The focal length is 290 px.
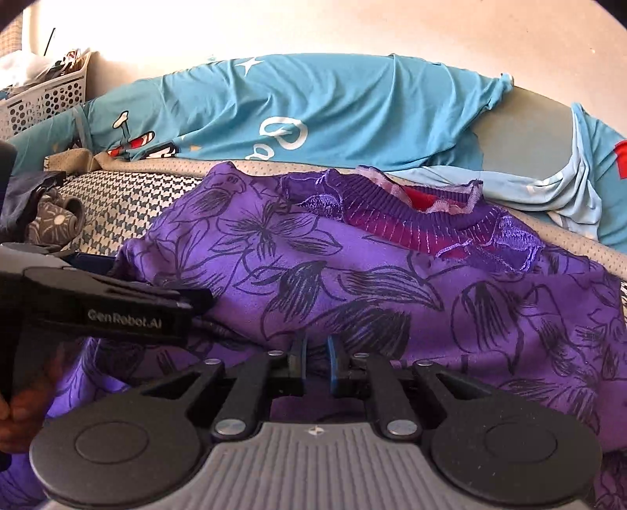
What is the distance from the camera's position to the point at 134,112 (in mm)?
435

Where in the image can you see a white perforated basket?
[43, 98]

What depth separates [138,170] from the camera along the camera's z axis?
426 millimetres

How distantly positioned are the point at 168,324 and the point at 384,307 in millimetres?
113

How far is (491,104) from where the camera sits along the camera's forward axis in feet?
0.789

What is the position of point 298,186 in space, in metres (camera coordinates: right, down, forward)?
(-0.017, -0.087, 0.286)

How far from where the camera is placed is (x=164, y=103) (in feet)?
1.282

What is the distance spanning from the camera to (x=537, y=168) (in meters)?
0.251

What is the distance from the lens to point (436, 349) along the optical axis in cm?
14.9

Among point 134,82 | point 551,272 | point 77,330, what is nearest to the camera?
point 77,330

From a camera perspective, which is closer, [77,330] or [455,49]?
[77,330]

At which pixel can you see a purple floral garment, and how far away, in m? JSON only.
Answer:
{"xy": [353, 283], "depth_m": 0.175}

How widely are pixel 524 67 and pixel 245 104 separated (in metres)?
0.407

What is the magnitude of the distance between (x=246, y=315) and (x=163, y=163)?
37.8cm

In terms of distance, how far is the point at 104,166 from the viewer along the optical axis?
473 mm

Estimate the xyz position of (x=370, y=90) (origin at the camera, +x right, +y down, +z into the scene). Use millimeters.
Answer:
(66, -217, 296)

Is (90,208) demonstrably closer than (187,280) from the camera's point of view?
No

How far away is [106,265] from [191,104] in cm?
32.7

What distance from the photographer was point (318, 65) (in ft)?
1.013
